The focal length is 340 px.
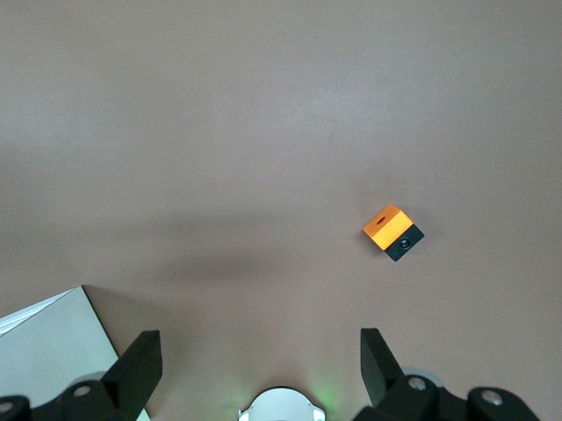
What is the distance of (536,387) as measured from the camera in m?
0.726

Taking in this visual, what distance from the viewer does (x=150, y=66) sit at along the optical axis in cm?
61.9

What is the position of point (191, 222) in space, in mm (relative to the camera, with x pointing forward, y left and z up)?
(671, 180, -21)

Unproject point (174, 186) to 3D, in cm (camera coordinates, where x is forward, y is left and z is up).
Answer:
(65.9, 21.1, 5.0)

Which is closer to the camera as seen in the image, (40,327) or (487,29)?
(40,327)

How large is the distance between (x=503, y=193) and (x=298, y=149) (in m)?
0.407

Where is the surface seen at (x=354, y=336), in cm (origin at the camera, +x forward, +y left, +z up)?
(71.1, -14.9, -26.1)

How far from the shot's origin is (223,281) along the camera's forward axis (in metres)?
0.692

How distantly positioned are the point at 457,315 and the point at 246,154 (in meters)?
0.541

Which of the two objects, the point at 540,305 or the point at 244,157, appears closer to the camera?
the point at 244,157

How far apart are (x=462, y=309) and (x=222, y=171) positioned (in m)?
0.562

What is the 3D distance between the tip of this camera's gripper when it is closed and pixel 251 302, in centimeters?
55.3

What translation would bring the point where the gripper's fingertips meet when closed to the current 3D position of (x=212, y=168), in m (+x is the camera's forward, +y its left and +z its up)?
(0.488, 0.124, 0.142)

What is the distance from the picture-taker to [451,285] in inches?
27.07

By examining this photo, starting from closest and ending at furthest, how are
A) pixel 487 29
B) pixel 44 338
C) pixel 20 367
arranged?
pixel 20 367
pixel 44 338
pixel 487 29

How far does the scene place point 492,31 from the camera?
600 millimetres

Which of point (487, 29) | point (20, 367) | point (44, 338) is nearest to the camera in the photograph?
point (20, 367)

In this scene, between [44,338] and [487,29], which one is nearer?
[44,338]

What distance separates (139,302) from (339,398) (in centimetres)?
47.8

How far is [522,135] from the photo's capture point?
63.2 cm

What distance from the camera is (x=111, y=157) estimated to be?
0.651 metres

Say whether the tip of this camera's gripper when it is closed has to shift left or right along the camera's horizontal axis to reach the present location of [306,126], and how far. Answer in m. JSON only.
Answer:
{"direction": "right", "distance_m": 0.054}

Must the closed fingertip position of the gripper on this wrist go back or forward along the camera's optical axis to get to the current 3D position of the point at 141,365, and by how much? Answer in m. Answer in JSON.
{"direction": "back", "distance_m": 0.034}

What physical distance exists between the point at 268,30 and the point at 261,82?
0.092 metres

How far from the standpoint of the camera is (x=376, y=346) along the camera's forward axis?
12.9 centimetres

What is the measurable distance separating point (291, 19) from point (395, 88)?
224 millimetres

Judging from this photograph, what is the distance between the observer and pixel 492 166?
64.3 cm
